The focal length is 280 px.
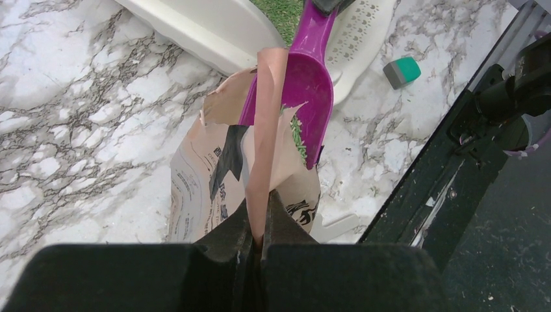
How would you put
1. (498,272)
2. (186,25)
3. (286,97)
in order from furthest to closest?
1. (498,272)
2. (186,25)
3. (286,97)

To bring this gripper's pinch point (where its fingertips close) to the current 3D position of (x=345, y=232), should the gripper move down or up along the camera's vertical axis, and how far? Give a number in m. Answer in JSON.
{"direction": "down", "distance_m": 0.083}

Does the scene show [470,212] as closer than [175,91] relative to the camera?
No

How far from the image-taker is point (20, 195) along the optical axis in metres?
0.322

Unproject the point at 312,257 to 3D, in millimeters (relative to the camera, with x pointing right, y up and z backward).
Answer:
(4, -12, -33)

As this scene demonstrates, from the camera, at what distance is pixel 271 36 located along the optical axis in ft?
0.978

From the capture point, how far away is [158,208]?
1.151 feet

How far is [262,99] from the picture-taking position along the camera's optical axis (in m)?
0.083

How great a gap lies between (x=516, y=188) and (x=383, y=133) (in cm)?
25.9

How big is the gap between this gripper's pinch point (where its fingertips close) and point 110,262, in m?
0.117

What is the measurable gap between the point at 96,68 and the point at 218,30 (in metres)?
0.185

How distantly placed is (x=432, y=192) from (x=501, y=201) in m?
0.133

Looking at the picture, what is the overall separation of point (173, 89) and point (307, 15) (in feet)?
0.859

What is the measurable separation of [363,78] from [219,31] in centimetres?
25.3

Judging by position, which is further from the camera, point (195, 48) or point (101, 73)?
point (101, 73)

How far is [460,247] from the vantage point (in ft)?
1.404

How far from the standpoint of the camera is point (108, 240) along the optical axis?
0.331 metres

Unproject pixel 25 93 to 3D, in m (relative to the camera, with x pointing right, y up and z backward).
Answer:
(-0.316, 0.082, -0.348)

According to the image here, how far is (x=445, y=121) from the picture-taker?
0.482 meters

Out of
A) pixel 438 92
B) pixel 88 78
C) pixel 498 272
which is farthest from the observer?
pixel 438 92

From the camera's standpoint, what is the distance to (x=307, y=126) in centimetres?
20.3

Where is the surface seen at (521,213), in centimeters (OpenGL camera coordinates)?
(40.9, -9.1, -46.7)

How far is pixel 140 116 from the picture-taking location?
372 millimetres

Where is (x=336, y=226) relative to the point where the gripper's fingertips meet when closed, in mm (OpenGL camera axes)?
(89, -75, -243)

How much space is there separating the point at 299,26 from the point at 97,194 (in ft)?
1.011

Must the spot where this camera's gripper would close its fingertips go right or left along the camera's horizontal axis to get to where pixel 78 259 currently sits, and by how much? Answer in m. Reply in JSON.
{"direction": "left", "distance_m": 0.016}

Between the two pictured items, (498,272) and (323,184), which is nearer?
(323,184)
